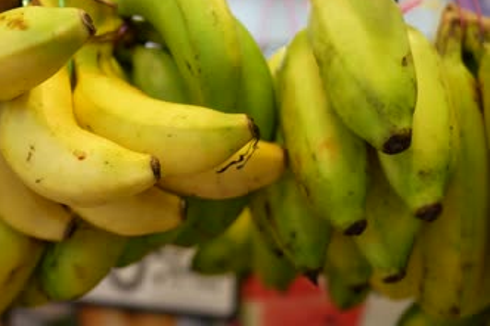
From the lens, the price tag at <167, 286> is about 134.2 cm away.
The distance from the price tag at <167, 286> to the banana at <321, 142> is 64.1 cm.
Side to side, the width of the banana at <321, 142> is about 4.1 cm.
